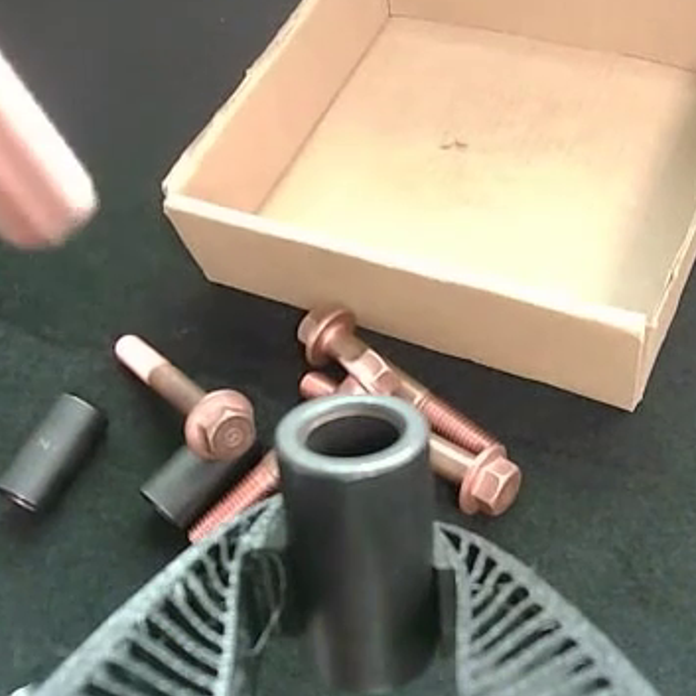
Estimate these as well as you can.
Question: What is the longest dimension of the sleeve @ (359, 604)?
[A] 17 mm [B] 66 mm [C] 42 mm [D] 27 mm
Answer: C

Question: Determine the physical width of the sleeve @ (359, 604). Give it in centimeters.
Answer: 1.9 cm

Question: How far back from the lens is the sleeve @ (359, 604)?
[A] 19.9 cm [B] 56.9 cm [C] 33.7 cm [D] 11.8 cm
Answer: D

